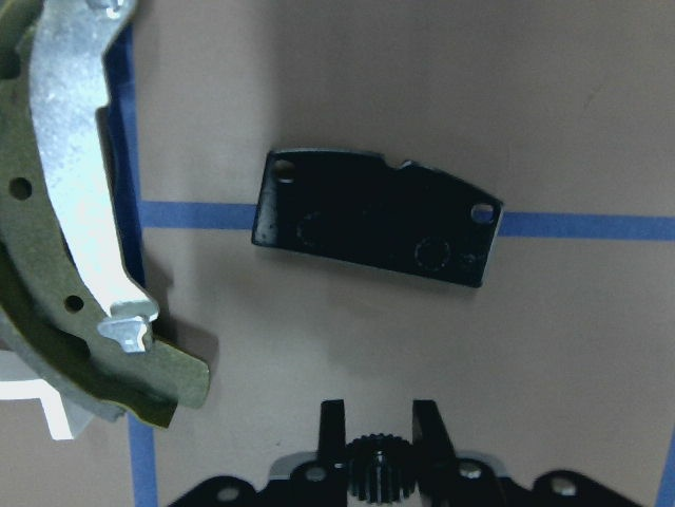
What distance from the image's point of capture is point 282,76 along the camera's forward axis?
174 millimetres

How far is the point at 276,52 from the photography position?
0.172 m

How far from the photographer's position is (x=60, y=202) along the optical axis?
158 millimetres

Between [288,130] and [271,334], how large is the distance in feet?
0.263

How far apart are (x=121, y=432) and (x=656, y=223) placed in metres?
0.235

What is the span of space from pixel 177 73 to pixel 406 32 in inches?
3.19

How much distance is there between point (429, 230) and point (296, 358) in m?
0.076

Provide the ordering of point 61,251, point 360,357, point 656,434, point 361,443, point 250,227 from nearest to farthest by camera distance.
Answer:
point 361,443 < point 61,251 < point 250,227 < point 360,357 < point 656,434

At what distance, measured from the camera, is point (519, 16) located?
6.88 inches

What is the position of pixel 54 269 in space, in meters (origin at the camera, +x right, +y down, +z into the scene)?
(-0.098, 0.006, 0.165)

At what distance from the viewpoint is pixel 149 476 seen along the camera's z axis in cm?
21.2

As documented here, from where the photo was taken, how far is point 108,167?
16.2 cm

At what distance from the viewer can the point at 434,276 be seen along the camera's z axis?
0.618 feet

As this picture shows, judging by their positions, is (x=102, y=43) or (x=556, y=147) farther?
(x=556, y=147)

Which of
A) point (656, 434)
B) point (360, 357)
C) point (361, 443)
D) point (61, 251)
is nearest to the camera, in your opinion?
point (361, 443)

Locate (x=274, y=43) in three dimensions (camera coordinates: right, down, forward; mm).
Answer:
(-25, -72, 171)

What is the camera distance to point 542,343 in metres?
0.213

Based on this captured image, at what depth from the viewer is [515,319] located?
0.209m

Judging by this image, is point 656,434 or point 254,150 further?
point 656,434

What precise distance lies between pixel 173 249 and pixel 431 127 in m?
0.107

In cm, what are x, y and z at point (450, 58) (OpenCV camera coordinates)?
(3.8, -7.0, 17.7)

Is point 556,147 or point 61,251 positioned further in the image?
point 556,147

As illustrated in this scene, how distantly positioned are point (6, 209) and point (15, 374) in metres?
0.057
